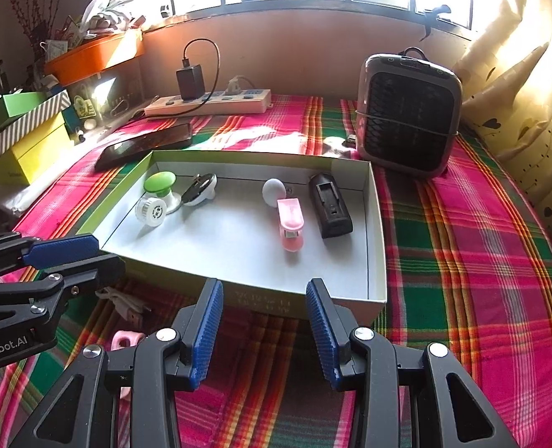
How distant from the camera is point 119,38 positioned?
0.38 m

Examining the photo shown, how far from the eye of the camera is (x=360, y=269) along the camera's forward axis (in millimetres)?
185

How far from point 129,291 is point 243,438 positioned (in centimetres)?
13.8

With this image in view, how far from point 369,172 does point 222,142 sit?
0.679 feet

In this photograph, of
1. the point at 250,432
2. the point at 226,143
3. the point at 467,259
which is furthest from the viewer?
the point at 226,143

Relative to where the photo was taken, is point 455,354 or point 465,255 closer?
point 455,354

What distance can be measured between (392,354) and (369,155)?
248mm

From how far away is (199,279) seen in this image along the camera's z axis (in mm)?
148

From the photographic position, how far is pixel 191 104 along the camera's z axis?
42.2 centimetres

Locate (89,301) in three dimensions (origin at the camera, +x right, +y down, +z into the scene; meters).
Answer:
(-0.157, 0.067, 0.167)

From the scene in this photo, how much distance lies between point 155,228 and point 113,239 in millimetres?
46

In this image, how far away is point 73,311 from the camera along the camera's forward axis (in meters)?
0.16

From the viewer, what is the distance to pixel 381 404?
0.05 metres

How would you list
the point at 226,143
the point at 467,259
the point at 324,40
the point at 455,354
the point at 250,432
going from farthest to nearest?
the point at 324,40 > the point at 226,143 > the point at 467,259 > the point at 455,354 > the point at 250,432

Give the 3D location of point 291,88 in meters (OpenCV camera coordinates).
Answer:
(0.038, -0.300, 0.513)

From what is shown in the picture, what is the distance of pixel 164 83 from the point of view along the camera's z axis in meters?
0.56

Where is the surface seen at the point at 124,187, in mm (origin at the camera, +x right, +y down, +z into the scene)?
(-154, -37, 227)

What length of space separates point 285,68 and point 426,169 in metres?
0.40

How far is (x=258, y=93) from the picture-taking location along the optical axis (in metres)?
0.42

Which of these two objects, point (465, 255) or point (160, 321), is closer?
point (160, 321)

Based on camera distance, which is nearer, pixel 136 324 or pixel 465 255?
pixel 136 324

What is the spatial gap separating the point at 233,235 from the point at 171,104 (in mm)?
368

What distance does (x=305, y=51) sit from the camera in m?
0.45
